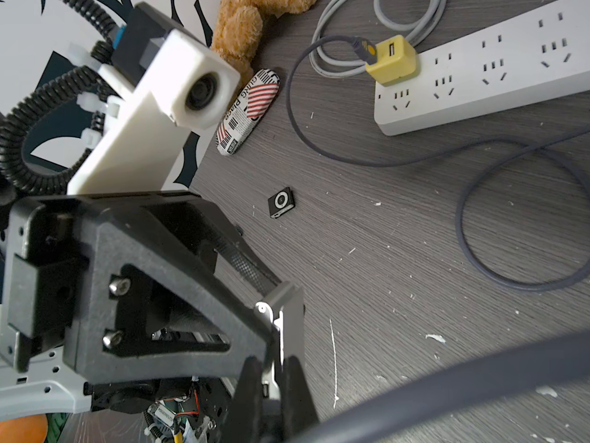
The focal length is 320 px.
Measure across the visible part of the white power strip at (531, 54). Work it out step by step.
Real size ≈ 7.6 cm
Opposite edges: (521, 14), (543, 100)
Apparent size = sqrt((543 - 521)^2 + (100 - 14)^2) = 89 px
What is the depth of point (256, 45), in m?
0.590
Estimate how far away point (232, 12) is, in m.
0.550
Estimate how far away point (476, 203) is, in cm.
29.1
